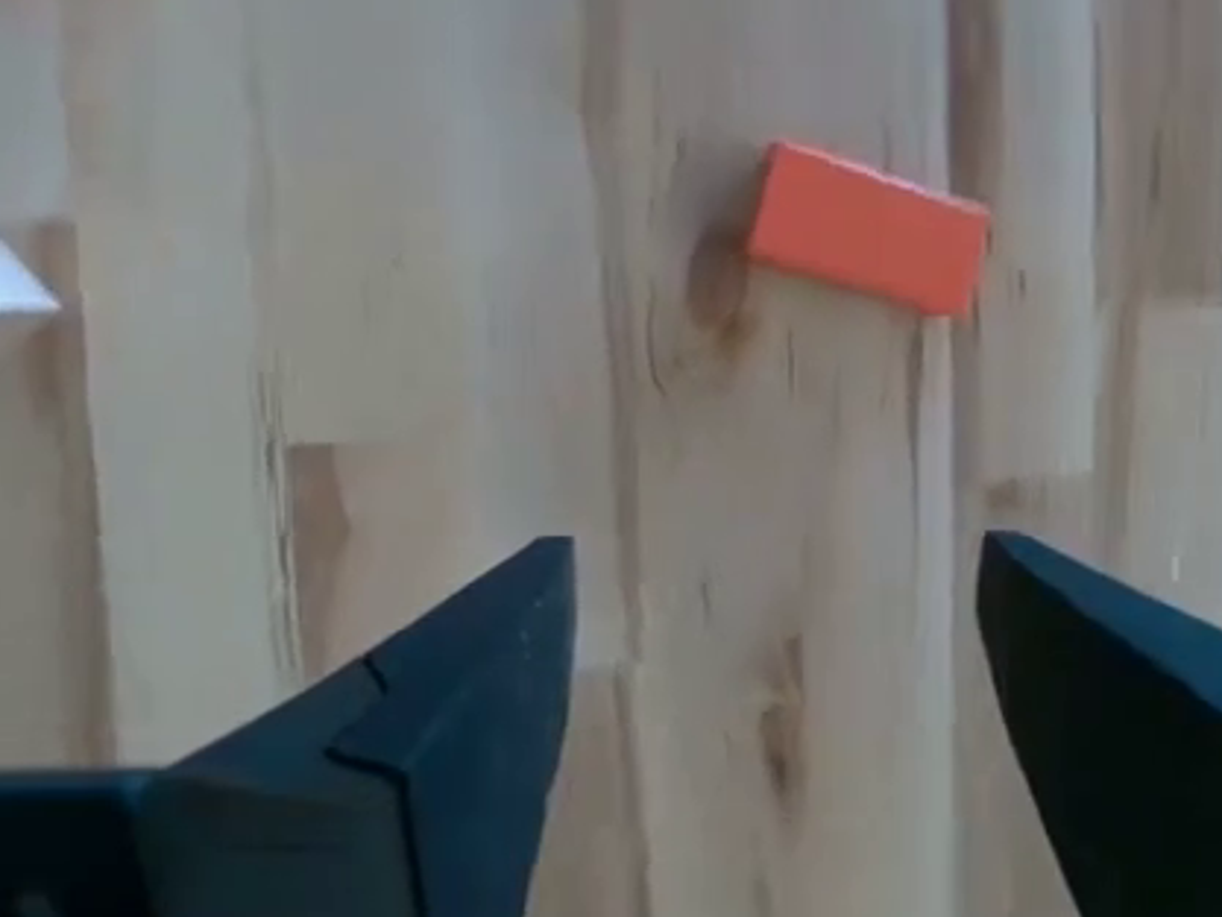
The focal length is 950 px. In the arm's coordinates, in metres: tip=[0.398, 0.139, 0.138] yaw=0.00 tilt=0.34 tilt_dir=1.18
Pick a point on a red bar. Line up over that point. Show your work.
Red bar: pixel (871, 229)
Going straight down, the gripper lands at: (663, 457)
Gap right in the image ≈ 0.052 m
Gap up in the image ≈ 0.059 m
Image right, in the arm's axes = (cos(yaw), sin(yaw)) = (cos(0.00), sin(0.00)) = (1.000, 0.000)
Image up, in the arm's axes = (-sin(yaw), cos(yaw)) = (0.000, 1.000)
Move = gap right · image right + gap up · image up = 0.052 · (1.000, 0.000) + 0.059 · (0.000, 1.000) = (0.052, 0.059) m
Goal = tip + move = (0.398, 0.139) + (0.052, 0.059) = (0.450, 0.198) m
Distance to move = √(0.052² + 0.059²) = 0.079 m
Lined up before moving (within 0.02 m)? 0.079 ≥ 0.02, so no
